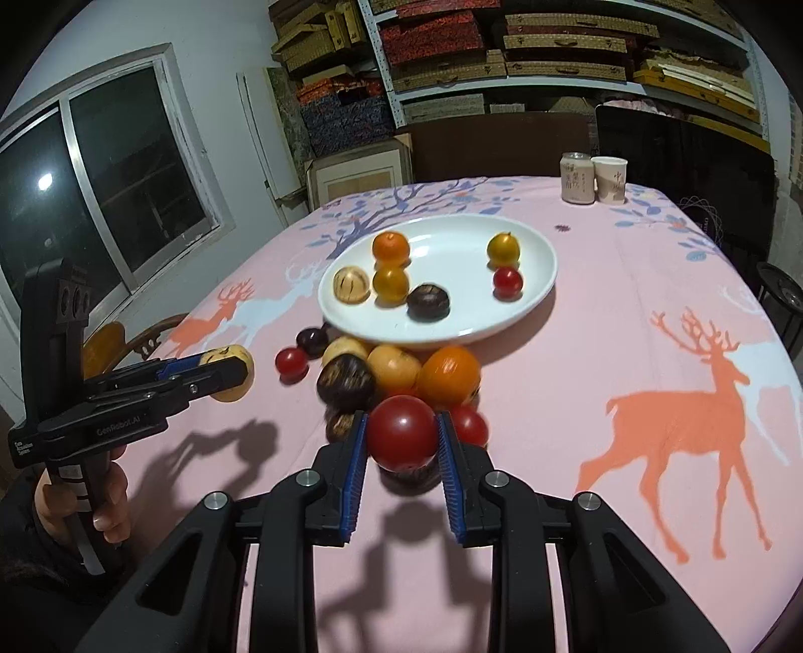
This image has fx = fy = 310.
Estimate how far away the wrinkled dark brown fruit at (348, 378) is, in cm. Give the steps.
True size: about 3.9 cm
Opposite edges: (335, 407), (359, 358)
Apparent size = sqrt((359 - 335)^2 + (407 - 358)^2) = 55 px
Distance from the camera = focal length * true size / apparent size = 310 * 3.9 / 55 = 22.0 cm
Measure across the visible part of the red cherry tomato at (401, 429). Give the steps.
True size: about 3.0 cm
Opposite edges: (401, 395), (401, 471)
Apparent size = 471 - 395 = 76 px
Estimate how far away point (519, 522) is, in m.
0.062
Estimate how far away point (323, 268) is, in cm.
45.1
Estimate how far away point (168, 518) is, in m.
0.179
